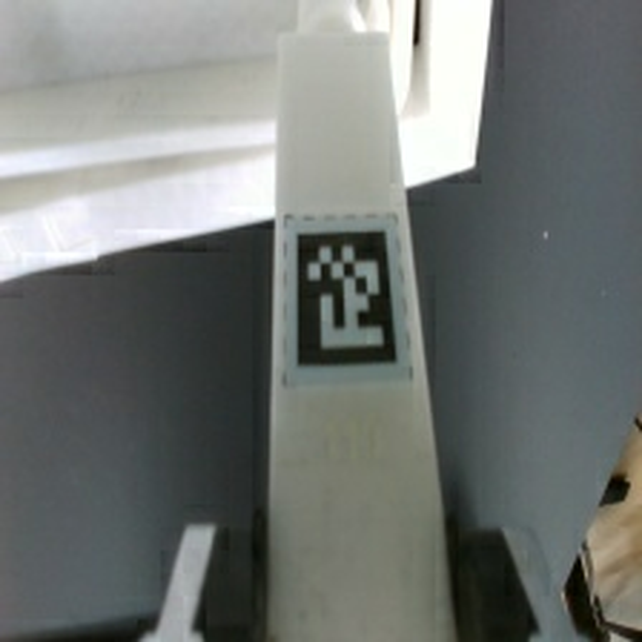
Checking: how far is the spot at column 18, row 586 from my camera right now? Measure in m.
~0.429 meters

In this image, is the spot at column 560, row 242 over 0.18 meters away from the camera? Reply YES or NO.
YES

please estimate depth for the spot at column 597, row 439
Measure in m.
~0.363 meters

